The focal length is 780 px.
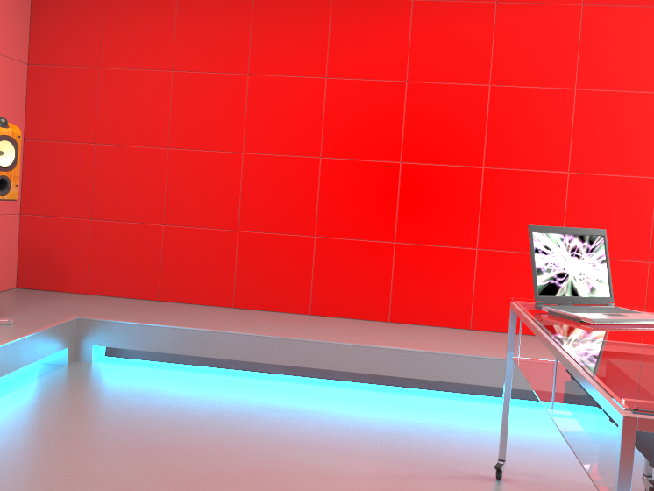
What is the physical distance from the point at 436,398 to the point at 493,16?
231cm

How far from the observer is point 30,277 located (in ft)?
16.8

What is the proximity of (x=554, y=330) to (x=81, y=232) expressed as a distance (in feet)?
11.9

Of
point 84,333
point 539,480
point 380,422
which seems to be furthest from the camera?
point 84,333

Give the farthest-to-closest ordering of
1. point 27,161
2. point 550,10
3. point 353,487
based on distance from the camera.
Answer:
point 27,161 > point 550,10 > point 353,487

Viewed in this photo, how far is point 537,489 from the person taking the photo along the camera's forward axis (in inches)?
116

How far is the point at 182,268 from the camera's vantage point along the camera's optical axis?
16.5 ft

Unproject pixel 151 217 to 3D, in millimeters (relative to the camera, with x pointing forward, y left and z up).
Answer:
(5019, 1148, 186)

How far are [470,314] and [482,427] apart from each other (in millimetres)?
1258

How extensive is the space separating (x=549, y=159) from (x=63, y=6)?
10.7 ft

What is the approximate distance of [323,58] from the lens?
15.9ft

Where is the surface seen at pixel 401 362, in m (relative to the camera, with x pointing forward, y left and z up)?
(4.11, -0.39, -0.61)

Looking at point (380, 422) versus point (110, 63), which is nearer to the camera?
point (380, 422)

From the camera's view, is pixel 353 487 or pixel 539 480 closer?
pixel 353 487

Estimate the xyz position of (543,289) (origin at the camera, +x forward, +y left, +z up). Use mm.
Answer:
(2683, -730, -149)

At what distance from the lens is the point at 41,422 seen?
3219 mm

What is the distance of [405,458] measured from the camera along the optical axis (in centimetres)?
315

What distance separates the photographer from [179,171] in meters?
4.98

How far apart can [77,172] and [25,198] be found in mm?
407

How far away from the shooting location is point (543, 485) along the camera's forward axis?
9.81 feet

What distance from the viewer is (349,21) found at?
4.81 metres

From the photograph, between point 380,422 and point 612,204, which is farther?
point 612,204

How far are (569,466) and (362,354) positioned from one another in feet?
4.07
